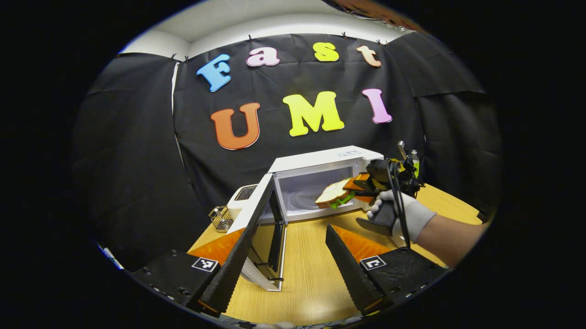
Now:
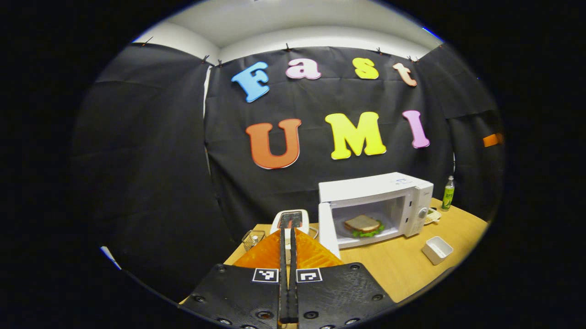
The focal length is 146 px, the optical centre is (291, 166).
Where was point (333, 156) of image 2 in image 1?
[291, 133]
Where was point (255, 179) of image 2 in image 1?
[222, 160]
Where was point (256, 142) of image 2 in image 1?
[220, 126]
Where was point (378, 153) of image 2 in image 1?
[336, 128]
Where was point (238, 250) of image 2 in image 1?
[209, 229]
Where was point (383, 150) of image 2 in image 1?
[341, 125]
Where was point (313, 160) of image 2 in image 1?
[274, 138]
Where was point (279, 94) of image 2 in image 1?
[240, 82]
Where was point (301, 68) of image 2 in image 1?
[260, 56]
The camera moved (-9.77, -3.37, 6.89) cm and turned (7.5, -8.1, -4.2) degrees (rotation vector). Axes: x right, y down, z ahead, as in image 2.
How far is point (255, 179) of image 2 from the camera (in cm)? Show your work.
Match in image 1: (222, 160)
Lens distortion: too large to triangulate
Depth ≈ 76.6 cm
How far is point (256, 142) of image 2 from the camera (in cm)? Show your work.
Match in image 1: (220, 126)
Lens distortion: too large to triangulate
Depth ≈ 76.6 cm
